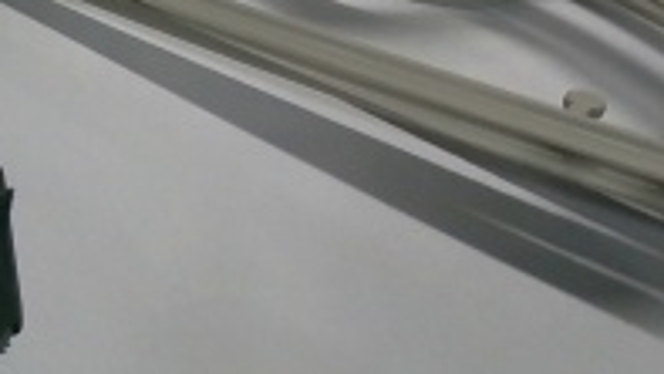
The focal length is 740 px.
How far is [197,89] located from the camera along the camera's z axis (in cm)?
26.1

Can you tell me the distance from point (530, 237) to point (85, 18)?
0.646ft

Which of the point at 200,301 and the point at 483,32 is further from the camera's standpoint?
the point at 483,32

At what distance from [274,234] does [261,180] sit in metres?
0.022

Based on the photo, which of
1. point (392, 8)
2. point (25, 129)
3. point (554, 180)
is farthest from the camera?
point (392, 8)

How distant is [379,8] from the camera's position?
28.0 centimetres

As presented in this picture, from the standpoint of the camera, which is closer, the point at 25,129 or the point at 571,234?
the point at 571,234

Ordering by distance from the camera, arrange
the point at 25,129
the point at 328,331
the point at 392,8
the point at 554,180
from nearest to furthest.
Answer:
the point at 328,331 → the point at 554,180 → the point at 25,129 → the point at 392,8

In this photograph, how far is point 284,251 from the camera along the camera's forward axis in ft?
0.703

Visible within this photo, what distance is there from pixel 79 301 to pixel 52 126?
77mm

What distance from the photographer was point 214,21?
10.22 inches

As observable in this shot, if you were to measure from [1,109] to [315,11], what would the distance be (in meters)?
0.123

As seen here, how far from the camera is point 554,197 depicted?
216mm

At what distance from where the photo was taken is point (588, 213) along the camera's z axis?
0.693 feet

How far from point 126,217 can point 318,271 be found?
6.5 centimetres

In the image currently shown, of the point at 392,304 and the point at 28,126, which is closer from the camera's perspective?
the point at 392,304

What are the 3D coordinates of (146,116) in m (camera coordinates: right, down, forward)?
(-0.066, -0.025, 0.255)

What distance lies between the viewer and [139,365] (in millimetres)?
195

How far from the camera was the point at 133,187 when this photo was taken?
23.5cm

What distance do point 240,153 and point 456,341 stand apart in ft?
0.307

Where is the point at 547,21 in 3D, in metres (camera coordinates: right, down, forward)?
(0.077, -0.060, 0.265)

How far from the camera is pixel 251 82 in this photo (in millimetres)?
261

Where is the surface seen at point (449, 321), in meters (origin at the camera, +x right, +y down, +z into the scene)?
(0.031, 0.035, 0.195)
